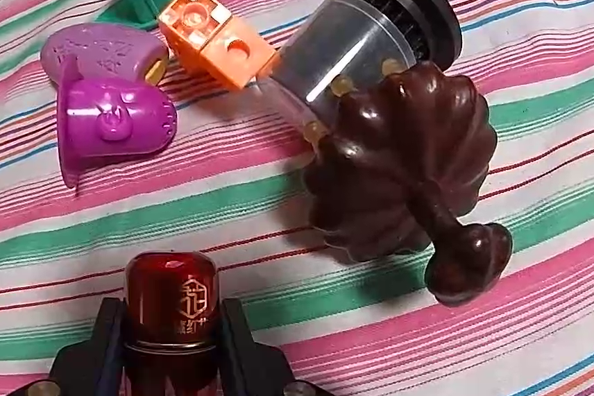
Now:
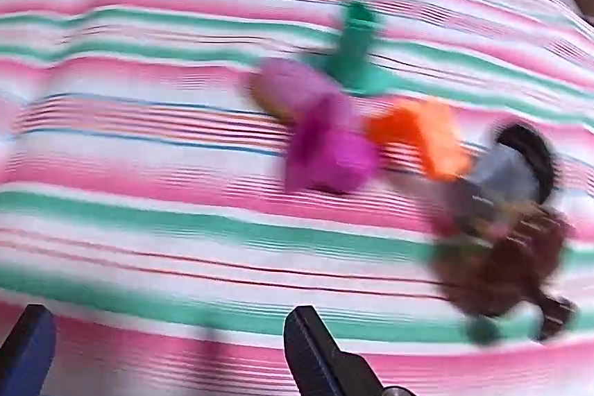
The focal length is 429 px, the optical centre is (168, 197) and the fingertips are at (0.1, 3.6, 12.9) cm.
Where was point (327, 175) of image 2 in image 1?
[98, 146]
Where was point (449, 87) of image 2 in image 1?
out of view
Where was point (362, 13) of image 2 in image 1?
out of view
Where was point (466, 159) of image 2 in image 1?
[277, 46]
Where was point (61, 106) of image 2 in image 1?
out of view
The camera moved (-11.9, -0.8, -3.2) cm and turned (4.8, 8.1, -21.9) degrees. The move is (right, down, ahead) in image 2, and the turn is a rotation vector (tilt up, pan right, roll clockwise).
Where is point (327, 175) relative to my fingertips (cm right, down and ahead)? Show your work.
Match in image 1: (98, 146)
Lens distortion: small
With the camera's turn undone = (98, 146) rotated by (-4.8, -8.1, 21.9) degrees = (54, 146)
Disparity in x = 54 - 327 = -273 px
Pixels from centre = 54 - 168 = -114 px
Depth = (focal length * move right - pixels from centre * move ahead) / disparity = (429 * (-11.9) - (-114) * (-3.2)) / (-273) = (-5105.1 - 364.8) / (-273) = -5469.9 / (-273) = 20.0 cm
Right of the camera ~ 7.8 cm
Down from the camera ~ -1.1 cm
Offset = (right, down, depth) - fingertips = (7.8, -1.1, 20.0) - (0.1, 3.6, 12.9) = (7.7, -4.7, 7.1) cm
Between the fingers? no
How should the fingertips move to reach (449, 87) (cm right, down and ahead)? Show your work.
Match in image 1: out of view, so can't triangulate
Depth by eye ~ 25.4 cm
Right of the camera ~ 20.3 cm
Down from the camera ~ -8.0 cm
Offset = (right, down, depth) - fingertips = (20.3, -8.0, 25.4) - (0.1, 3.6, 12.9) = (20.2, -11.6, 12.5) cm
Between the fingers? no
